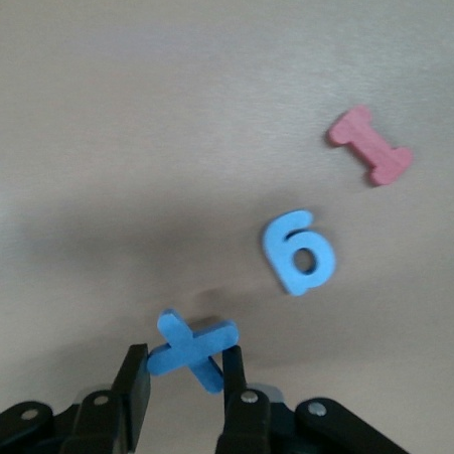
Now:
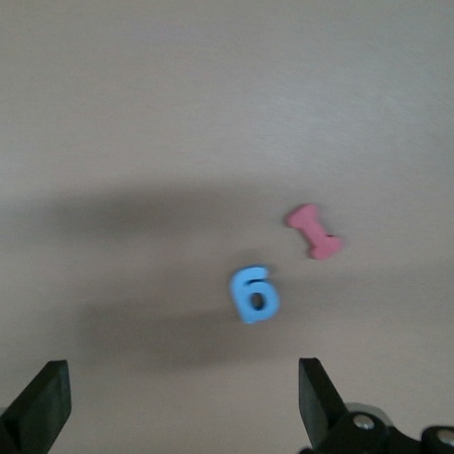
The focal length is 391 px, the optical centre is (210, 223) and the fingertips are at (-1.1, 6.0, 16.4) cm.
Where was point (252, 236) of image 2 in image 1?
[282, 170]
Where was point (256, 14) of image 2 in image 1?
out of view
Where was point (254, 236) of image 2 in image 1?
[285, 169]
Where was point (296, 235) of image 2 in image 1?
[345, 156]
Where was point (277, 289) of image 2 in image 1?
[330, 239]
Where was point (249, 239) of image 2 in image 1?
[278, 175]
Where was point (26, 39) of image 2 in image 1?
out of view
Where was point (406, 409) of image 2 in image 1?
out of view
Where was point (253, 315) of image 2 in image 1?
[302, 282]
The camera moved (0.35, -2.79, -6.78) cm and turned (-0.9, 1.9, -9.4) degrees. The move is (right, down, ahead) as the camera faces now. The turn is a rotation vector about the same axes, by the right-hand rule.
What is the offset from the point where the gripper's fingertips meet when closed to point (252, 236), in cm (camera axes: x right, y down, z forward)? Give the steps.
Match in image 1: (282, 170)
Lens distortion: small
Corrected for the turn = (282, 170) rotated by (0.9, -1.9, 9.4) degrees = (277, 175)
Shift in y = 175 - 236 = -61 px
Pixels from centre = 175 - 223 = -48 px
Depth = (focal length * move down - pixels from centre * move ahead) / shift = (391 * (-2.79) - (-48) * (-6.78)) / (-61) = (-1090.89 - 325.44) / (-61) = -1416.33 / (-61) = 23.2 cm
Right of the camera = (x - centre x) * depth / focal length = (252 - 210) * 23.2 / 391 = 2.5 cm
Down from the camera = (y - centre y) * depth / focal length = (236 - 223) * 23.2 / 391 = 0.8 cm
From the fingertips = (right, down, depth) - fingertips = (2.5, 0.8, 23.2) - (-1.1, 6.0, 16.4) = (3.6, -5.2, 6.8) cm
Between the fingers? no
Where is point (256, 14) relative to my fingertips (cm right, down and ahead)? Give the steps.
Match in image 1: out of view, so can't triangulate
Estimated depth ~ 21.4 cm
Right of the camera = (x - centre x) * depth / focal length = (256 - 210) * 21.4 / 391 = 2.5 cm
Down from the camera = (y - centre y) * depth / focal length = (14 - 223) * 21.4 / 391 = -11.4 cm
From the fingertips = (right, down, depth) - fingertips = (2.5, -11.4, 21.4) - (-1.1, 6.0, 16.4) = (3.6, -17.4, 5.0) cm
Between the fingers? no
